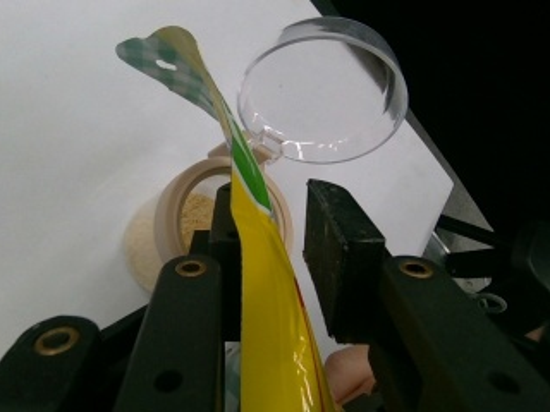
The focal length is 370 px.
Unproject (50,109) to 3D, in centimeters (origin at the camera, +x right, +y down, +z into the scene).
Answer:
(-15.5, -6.7, 24.5)

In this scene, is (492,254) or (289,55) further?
(492,254)

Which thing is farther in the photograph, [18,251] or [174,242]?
[18,251]

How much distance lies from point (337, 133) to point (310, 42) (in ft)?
0.175

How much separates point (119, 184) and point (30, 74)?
9.6 cm

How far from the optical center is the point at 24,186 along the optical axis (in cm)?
22.7

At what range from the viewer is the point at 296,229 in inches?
13.49

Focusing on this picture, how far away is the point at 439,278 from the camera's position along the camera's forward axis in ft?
0.240

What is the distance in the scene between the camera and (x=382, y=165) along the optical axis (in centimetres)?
42.4

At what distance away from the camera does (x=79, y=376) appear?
51mm

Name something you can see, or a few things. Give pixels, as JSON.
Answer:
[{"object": "yellow bag", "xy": [265, 292]}]

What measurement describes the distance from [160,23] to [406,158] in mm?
303

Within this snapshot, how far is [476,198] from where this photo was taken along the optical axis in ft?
4.483

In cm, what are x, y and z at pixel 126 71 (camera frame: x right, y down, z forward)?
(-11.6, -10.5, 28.2)

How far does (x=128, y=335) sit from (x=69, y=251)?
196mm

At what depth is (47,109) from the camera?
243 mm

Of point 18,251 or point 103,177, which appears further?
point 103,177

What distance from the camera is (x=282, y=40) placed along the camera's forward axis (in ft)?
0.519
